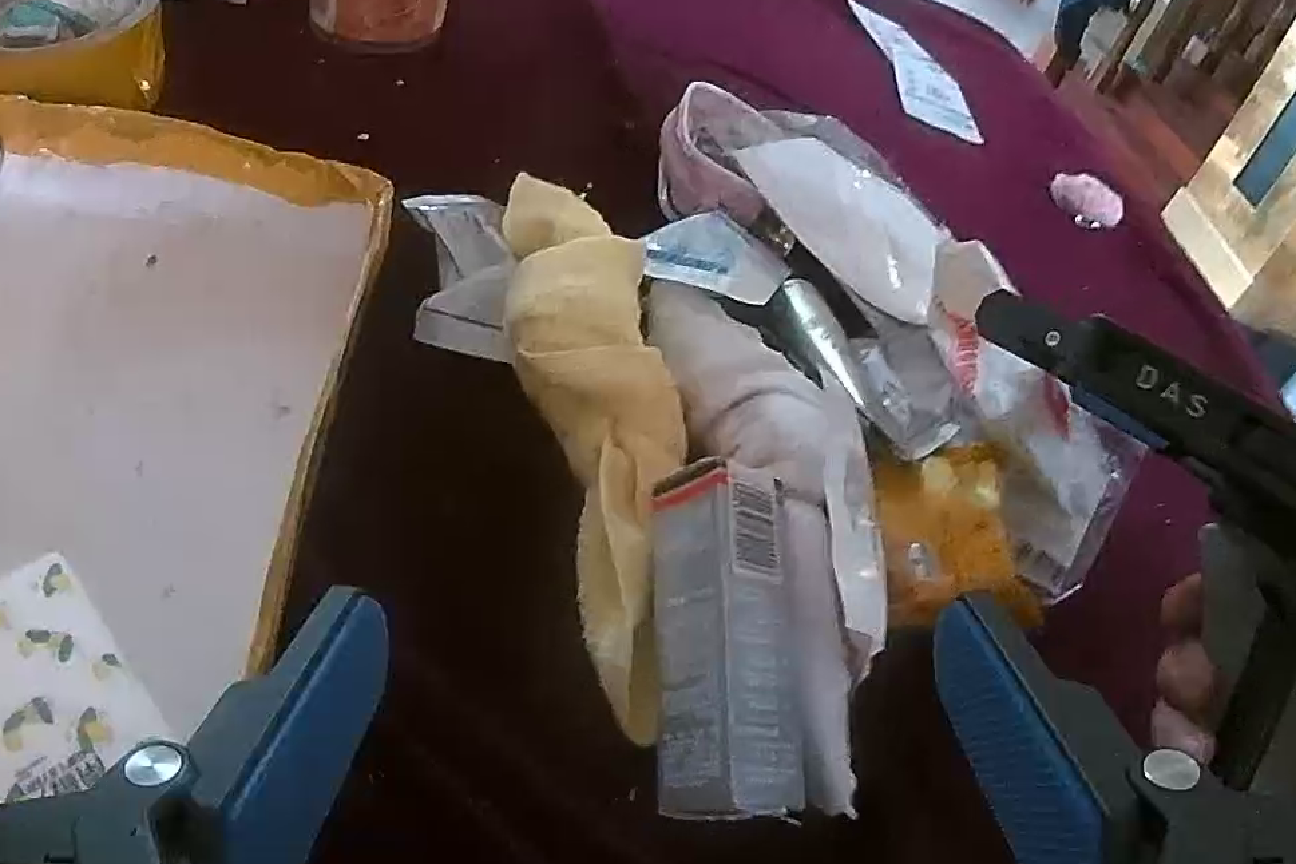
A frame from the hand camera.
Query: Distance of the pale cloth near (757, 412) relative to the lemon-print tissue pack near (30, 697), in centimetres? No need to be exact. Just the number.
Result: 22
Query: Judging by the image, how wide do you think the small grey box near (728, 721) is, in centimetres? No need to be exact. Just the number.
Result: 3
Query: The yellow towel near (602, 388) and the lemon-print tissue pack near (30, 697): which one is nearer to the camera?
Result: lemon-print tissue pack
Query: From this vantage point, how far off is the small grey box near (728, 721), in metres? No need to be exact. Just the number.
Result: 0.18
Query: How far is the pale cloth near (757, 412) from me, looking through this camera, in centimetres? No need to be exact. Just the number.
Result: 26
